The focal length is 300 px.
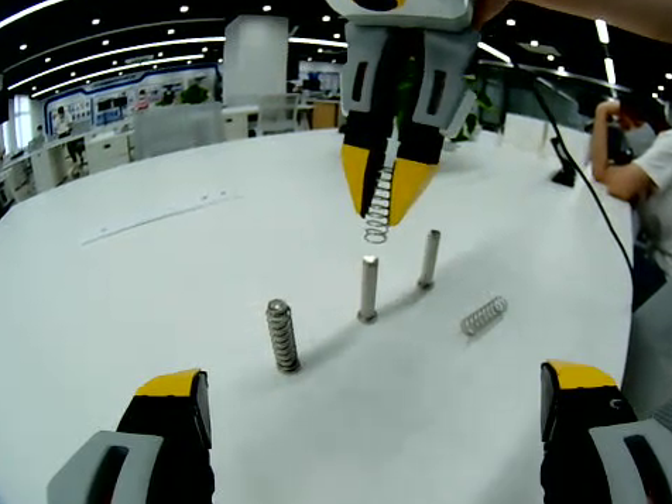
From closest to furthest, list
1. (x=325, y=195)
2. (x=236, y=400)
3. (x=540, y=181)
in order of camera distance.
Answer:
(x=236, y=400) < (x=325, y=195) < (x=540, y=181)

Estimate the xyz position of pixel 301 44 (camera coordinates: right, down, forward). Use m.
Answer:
(-0.842, -4.241, 5.103)

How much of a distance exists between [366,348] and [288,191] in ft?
1.211

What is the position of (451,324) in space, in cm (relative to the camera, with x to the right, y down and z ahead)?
(9.8, 6.3, 24.0)

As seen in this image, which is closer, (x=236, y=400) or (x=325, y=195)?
(x=236, y=400)

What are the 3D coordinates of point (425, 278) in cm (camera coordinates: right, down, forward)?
(8.6, 2.7, 28.2)

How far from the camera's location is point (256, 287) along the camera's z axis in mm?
288

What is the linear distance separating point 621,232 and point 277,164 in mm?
789

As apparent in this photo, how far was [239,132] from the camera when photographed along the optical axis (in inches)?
97.52

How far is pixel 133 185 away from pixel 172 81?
20.180 ft

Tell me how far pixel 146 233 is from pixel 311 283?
282 millimetres

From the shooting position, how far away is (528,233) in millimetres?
388

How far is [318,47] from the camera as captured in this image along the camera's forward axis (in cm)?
521.6

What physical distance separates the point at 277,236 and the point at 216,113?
3.786 feet

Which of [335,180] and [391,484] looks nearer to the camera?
[391,484]

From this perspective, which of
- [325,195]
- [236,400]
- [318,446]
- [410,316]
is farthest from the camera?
[325,195]

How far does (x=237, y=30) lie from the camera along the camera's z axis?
396.8 centimetres

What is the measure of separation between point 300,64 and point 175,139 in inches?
209.48

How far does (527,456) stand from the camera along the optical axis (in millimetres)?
125

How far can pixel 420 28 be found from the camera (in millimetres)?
135

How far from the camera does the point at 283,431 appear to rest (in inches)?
6.33

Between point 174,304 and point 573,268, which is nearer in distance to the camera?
point 174,304

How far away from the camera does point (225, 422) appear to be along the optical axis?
16.2 cm
